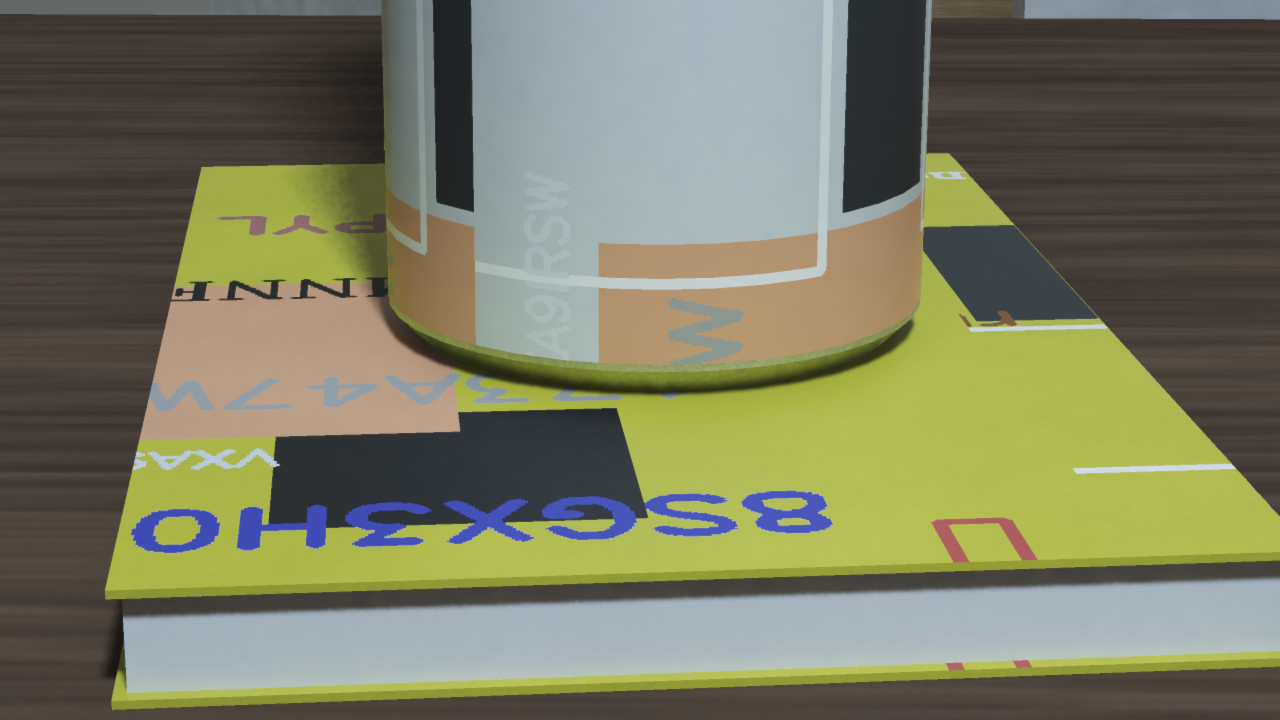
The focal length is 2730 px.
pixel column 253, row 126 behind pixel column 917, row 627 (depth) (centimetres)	26.2
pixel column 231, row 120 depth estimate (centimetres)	56.6
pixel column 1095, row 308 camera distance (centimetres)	43.7
